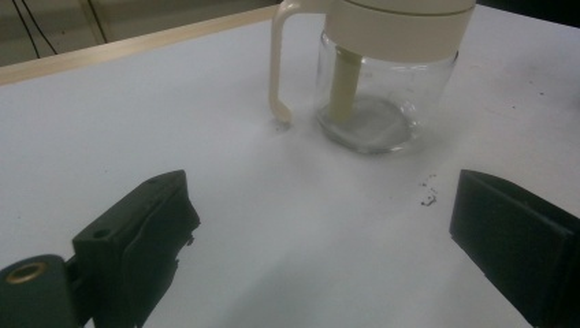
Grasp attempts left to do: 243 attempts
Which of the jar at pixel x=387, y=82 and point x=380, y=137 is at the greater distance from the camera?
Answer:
Point x=380, y=137.
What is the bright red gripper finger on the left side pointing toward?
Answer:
It's black or dark, not red
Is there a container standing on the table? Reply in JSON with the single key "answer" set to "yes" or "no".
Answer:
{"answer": "yes"}
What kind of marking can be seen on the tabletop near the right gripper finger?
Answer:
Small dark specks
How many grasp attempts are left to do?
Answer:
There are 243 grasp attempts left to do.
